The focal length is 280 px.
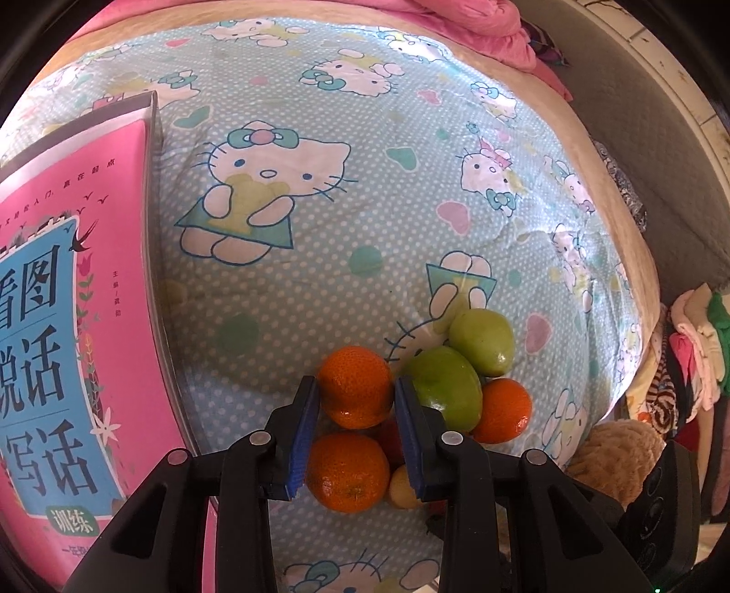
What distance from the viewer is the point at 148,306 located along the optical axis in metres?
0.104

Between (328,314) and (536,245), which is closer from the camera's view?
(328,314)

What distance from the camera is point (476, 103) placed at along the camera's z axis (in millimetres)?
280

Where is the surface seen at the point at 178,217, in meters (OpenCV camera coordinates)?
(-0.099, -0.052, 0.125)

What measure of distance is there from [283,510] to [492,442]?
0.418 feet

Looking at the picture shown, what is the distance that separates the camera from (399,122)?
0.683 ft

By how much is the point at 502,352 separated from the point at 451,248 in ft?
0.265

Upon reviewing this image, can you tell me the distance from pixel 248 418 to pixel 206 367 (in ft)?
0.102

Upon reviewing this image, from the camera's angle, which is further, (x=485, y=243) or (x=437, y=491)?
(x=485, y=243)

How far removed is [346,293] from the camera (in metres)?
0.152

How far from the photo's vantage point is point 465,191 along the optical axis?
8.36 inches

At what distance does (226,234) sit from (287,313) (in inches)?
2.14

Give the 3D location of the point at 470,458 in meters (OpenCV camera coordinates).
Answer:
(0.031, 0.040, 0.066)

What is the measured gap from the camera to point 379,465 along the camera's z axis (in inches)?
4.44

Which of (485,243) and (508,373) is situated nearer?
(508,373)

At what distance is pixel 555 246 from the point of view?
10.02 inches

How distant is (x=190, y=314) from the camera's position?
0.119 m
